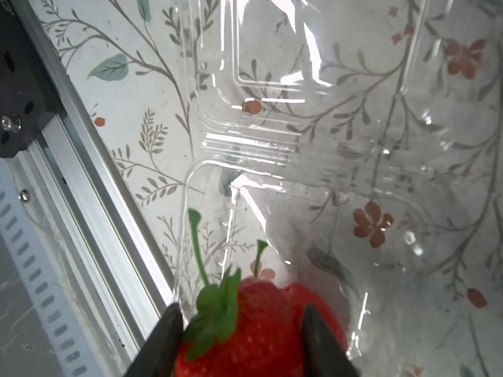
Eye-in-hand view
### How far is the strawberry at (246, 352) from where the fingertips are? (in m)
0.019 m

